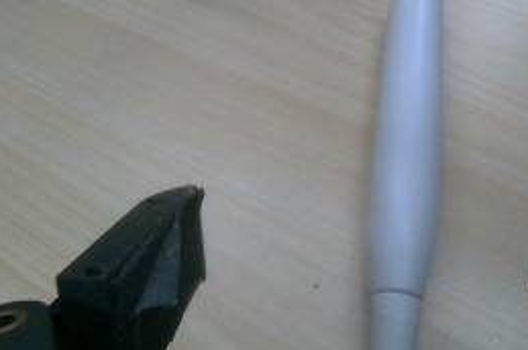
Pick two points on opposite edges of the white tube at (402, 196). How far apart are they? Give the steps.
Real size: about 2.3 cm
Edge pixels: (371, 195), (438, 199)
Size in the image = sqrt((438 - 371)^2 + (199 - 195)^2) = 67 px
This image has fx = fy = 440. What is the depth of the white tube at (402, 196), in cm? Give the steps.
Distance from the camera = focal length * real size / size in the image = 440 * 2.3 / 67 = 15.1 cm
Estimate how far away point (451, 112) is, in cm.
19.1
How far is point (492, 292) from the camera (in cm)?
14.9
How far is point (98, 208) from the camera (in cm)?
17.1
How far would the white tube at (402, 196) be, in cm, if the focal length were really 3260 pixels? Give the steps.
Distance from the camera = focal length * real size / size in the image = 3260 * 2.3 / 67 = 111.9 cm
